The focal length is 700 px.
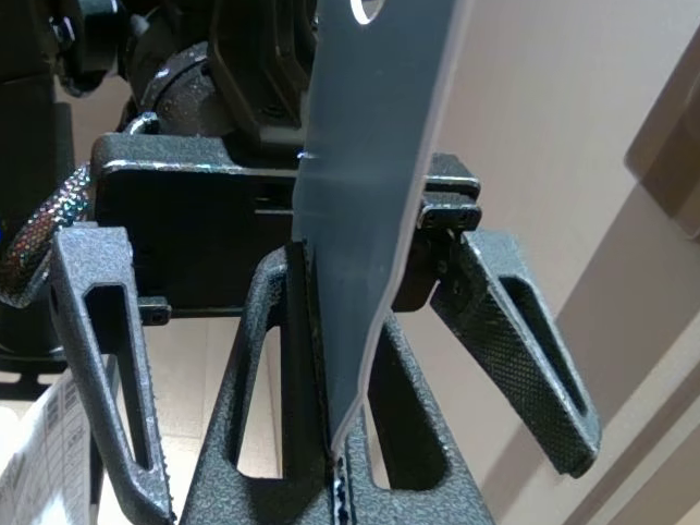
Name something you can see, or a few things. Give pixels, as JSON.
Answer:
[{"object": "sign", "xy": [381, 129]}]

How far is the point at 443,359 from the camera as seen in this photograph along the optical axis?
0.597m

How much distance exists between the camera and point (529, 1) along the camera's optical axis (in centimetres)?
50.5

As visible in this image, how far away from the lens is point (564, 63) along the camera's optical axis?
0.450 metres

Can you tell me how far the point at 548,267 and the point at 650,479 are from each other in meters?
0.139

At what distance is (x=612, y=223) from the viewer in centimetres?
38.7

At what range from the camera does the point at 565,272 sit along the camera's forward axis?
1.393 feet

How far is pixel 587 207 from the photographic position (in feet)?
1.345

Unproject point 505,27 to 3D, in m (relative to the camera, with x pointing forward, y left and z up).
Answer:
(0.541, -0.111, 0.171)

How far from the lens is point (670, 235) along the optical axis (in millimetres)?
343

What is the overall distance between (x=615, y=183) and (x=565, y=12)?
0.130m

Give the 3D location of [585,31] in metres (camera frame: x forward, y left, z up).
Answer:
(0.430, -0.132, 0.132)

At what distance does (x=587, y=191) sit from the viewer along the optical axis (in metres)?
0.412
